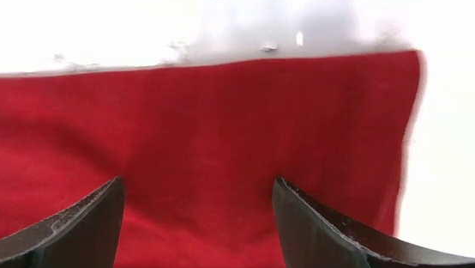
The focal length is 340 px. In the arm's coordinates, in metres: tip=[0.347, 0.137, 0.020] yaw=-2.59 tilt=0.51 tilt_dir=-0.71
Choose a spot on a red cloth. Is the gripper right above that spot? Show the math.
Red cloth: pixel (198, 139)
Going straight down, the gripper lands at: (198, 184)
Gap right in the image ≈ 0.000 m
Gap up in the image ≈ 0.021 m
Image right, in the arm's axes = (cos(yaw), sin(yaw)) = (cos(-2.59), sin(-2.59)) = (-0.852, -0.524)
Image up, in the arm's axes = (-sin(yaw), cos(yaw)) = (0.524, -0.852)
Move = gap right × image right + gap up × image up = 0.000 × (-0.852, -0.524) + 0.021 × (0.524, -0.852) = (0.011, -0.018) m
New position = tip + move = (0.347, 0.137) + (0.011, -0.018) = (0.358, 0.119) m
Distance to move = √(0.011² + (-0.018)²) = 0.021 m
Lined up (within 0.02 m)? 0.021 ≥ 0.02, so no
